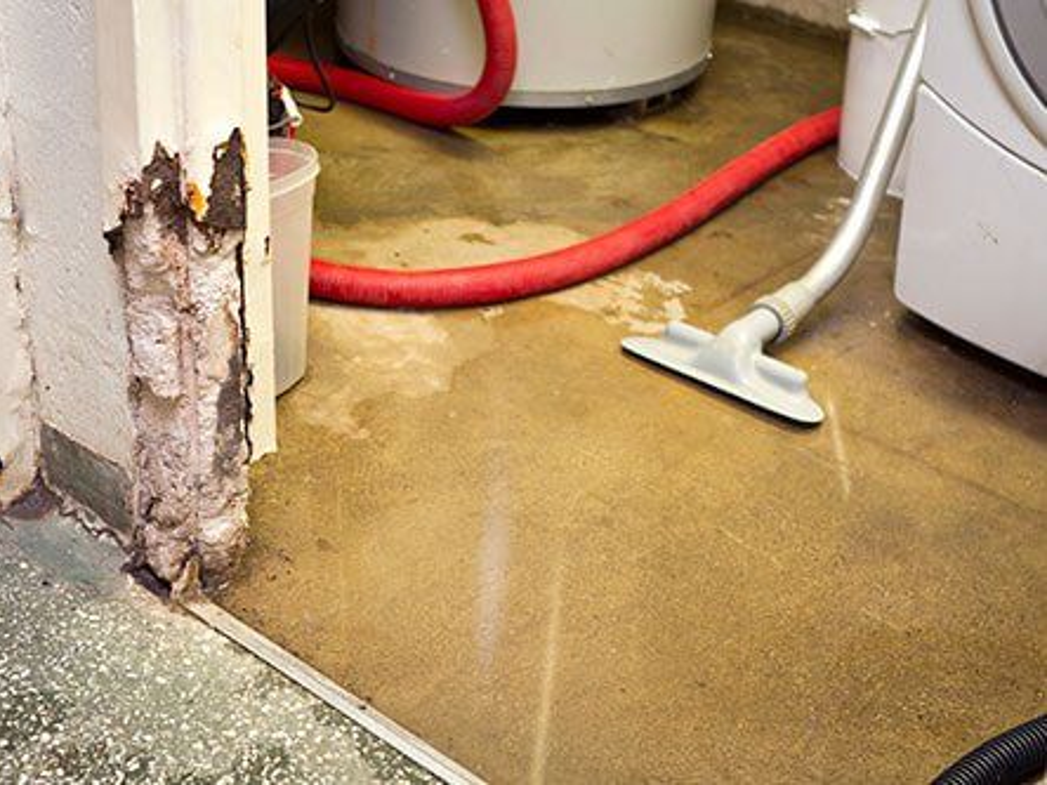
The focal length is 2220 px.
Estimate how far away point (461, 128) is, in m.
3.98
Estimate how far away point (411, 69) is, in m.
3.96
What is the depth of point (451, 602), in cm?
261.0
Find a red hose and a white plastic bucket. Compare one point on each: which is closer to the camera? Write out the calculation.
Red hose: at (576, 255), depth ≈ 335.3 cm
White plastic bucket: at (291, 253), depth ≈ 288.3 cm
Compare the depths: 288.3 < 335.3
Closer: white plastic bucket
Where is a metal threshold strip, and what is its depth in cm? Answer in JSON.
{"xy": [331, 694], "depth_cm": 243.0}
